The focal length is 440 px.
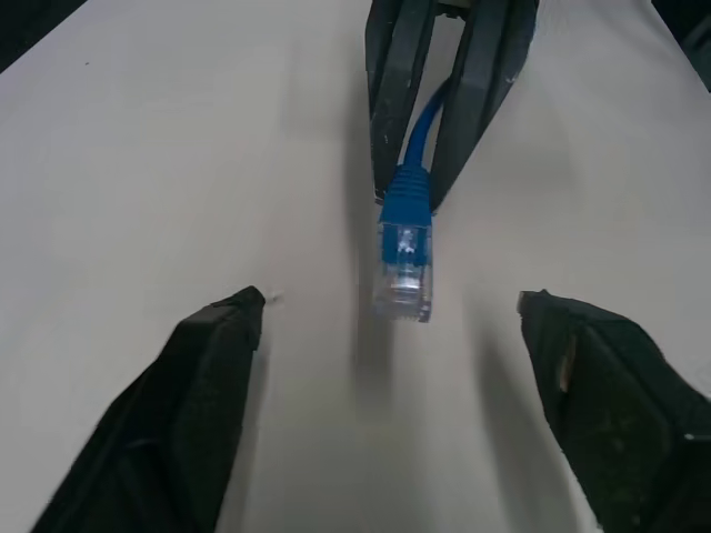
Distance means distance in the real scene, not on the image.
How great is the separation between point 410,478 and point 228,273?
0.084 m

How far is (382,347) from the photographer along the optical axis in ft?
0.421

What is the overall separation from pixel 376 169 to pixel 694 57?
190mm

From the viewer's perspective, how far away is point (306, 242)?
0.151 meters

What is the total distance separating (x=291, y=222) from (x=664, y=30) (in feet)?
0.675

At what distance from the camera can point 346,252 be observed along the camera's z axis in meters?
0.148

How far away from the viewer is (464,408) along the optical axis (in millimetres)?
117

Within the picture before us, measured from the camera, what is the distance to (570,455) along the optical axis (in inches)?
3.06

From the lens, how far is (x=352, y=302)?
0.449 ft

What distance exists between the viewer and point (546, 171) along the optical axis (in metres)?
0.159

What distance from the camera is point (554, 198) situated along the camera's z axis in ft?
0.501

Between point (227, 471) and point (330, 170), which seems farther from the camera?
point (330, 170)

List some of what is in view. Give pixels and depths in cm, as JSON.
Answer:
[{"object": "plug", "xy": [406, 268], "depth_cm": 9.0}]

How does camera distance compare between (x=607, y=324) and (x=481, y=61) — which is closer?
(x=607, y=324)

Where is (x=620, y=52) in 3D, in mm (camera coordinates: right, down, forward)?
(123, -101, 201)

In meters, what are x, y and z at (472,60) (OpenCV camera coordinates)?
(0.027, -0.048, 0.100)

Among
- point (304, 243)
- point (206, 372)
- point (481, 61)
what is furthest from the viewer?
point (304, 243)

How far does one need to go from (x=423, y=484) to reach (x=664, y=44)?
0.226m
